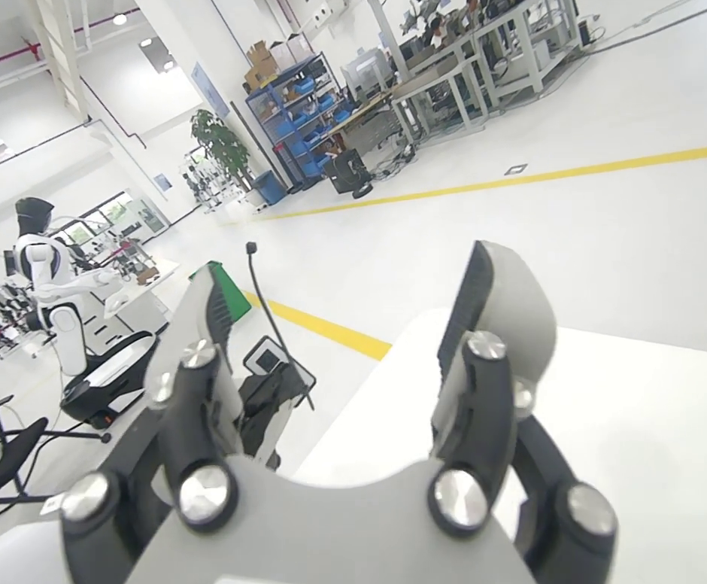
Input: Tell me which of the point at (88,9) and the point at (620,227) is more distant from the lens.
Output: point at (88,9)
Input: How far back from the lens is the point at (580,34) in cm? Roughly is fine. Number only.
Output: 346
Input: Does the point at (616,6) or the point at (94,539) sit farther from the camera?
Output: point at (616,6)
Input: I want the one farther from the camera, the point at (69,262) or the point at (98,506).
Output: point at (69,262)
